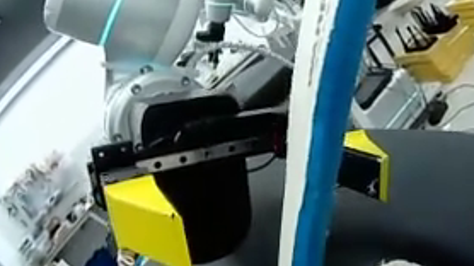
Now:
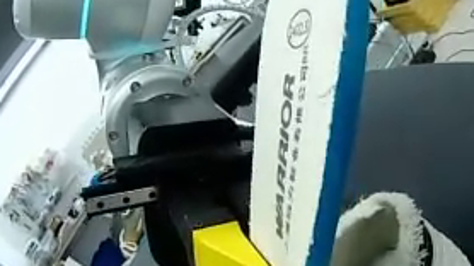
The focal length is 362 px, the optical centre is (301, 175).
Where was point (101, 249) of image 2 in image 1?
[95, 258]
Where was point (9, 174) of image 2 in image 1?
[13, 169]
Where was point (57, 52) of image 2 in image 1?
[74, 55]
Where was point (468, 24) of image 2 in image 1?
out of view
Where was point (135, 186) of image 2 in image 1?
moved
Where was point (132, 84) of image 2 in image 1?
moved
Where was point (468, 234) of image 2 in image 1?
out of view
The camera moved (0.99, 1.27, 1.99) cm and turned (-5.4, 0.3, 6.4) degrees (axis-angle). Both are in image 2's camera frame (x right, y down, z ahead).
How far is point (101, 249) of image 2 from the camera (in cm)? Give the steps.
Same point in image 1: (95, 258)
Lens distortion: too large to triangulate
Estimated depth ≈ 360.7 cm
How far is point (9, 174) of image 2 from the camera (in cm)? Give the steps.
Same point in image 1: (13, 169)
Lens distortion: too large to triangulate
Estimated depth ≈ 361.8 cm
